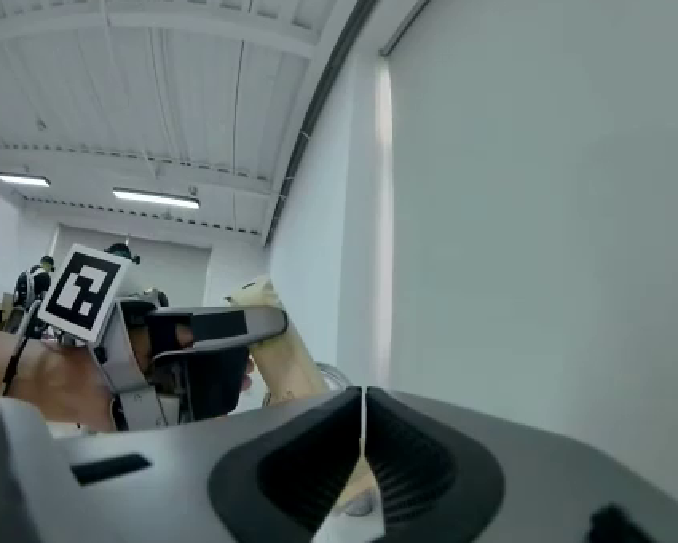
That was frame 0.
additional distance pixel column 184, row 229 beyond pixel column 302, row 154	2.032 metres
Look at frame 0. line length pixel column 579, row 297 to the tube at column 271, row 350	0.412 metres
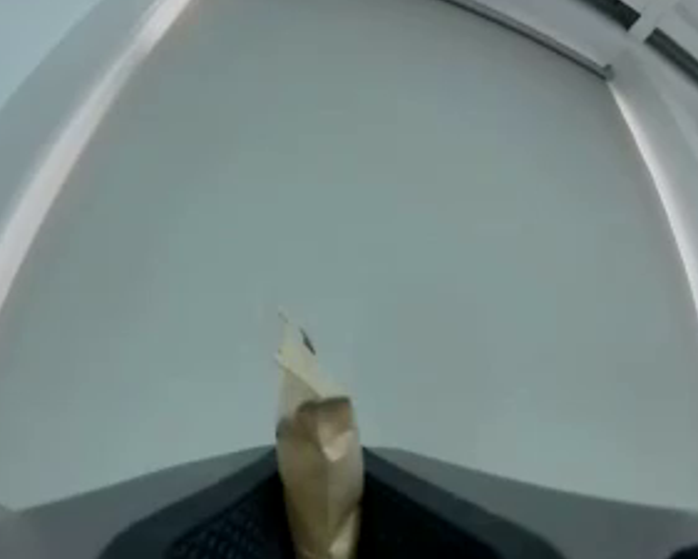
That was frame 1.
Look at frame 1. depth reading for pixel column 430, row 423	0.519 metres
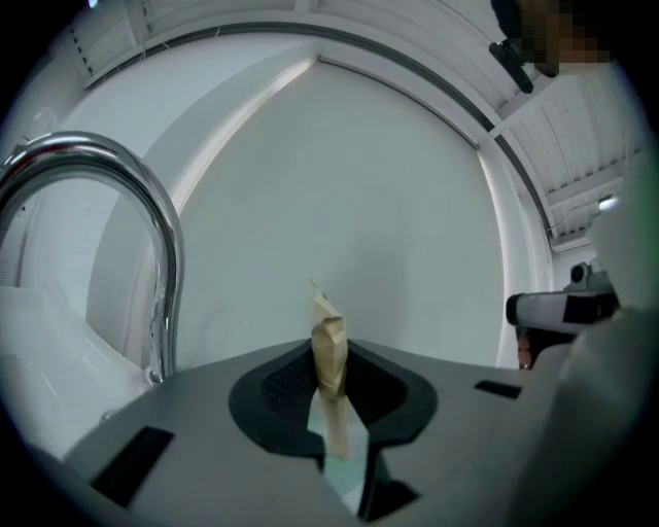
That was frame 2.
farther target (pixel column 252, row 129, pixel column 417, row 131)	Pixel column 417, row 131
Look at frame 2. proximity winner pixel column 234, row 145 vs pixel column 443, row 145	Pixel column 234, row 145
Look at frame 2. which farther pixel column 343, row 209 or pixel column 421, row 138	Pixel column 421, row 138
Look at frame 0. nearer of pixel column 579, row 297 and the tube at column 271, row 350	The tube at column 271, row 350
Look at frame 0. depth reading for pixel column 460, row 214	0.511 metres
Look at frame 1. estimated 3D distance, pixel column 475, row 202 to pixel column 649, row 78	1.207 metres
